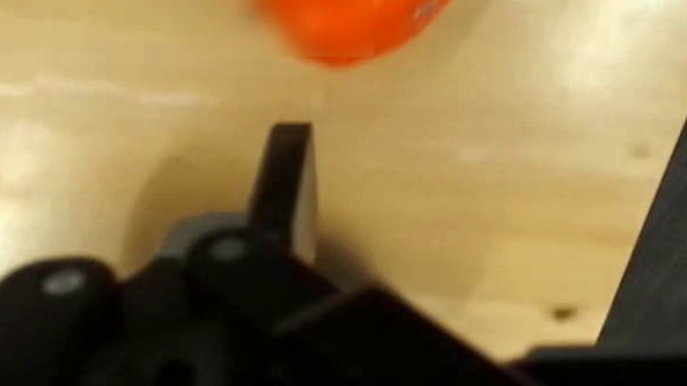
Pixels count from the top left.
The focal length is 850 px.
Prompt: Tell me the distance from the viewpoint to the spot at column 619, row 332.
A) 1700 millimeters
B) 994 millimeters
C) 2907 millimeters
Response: A)

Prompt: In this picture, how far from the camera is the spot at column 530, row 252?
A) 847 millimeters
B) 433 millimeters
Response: B)

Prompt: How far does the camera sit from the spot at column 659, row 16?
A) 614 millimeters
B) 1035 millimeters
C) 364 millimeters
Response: C)

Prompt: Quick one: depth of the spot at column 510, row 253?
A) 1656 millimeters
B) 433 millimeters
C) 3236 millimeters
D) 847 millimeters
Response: B)

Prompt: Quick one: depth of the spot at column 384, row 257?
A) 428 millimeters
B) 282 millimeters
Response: A)

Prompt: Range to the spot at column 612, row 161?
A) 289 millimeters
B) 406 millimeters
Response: B)

